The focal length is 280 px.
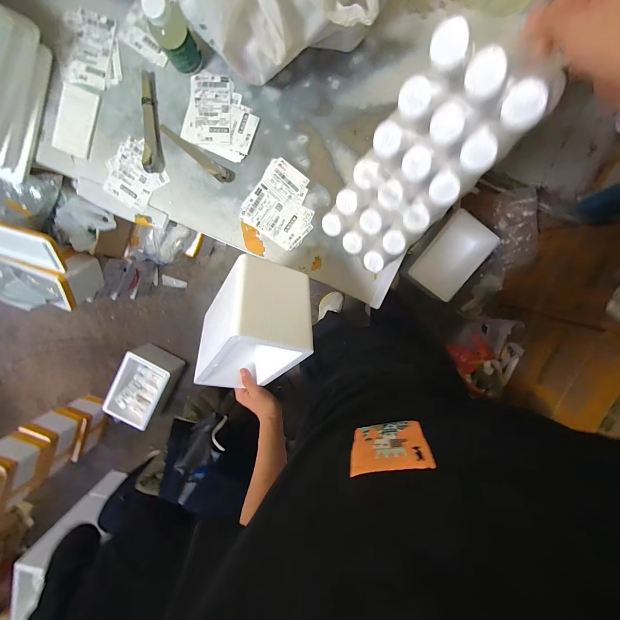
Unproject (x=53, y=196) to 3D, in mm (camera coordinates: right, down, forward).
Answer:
(-859, -381, 935)

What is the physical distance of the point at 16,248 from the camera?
877 millimetres

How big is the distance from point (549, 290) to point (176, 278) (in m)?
1.65

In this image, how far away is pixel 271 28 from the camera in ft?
1.38

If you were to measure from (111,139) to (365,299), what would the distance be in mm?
655

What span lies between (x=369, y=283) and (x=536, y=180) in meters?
1.21

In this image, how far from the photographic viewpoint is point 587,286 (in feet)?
3.13

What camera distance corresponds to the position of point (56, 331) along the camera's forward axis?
1.46 m

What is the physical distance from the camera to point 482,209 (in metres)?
1.29

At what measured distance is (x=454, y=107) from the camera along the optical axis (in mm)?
318

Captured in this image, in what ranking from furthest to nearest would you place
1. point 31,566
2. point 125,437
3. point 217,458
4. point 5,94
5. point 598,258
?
point 125,437 > point 31,566 > point 598,258 > point 217,458 > point 5,94

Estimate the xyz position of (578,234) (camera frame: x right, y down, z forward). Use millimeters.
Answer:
(1048, -294, 1088)

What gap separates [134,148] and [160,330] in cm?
108.4

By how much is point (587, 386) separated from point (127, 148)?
136.6 centimetres

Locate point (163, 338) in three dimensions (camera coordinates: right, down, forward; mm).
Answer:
(-786, 153, 1499)

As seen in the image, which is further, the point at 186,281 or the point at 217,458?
the point at 186,281

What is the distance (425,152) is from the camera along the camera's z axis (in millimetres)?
361

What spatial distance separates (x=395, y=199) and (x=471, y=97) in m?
0.14

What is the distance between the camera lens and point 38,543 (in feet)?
3.94

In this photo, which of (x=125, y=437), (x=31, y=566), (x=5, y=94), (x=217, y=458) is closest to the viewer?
(x=5, y=94)

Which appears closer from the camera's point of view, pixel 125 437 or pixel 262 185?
pixel 262 185

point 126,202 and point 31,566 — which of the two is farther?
point 31,566

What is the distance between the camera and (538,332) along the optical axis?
1.09 meters
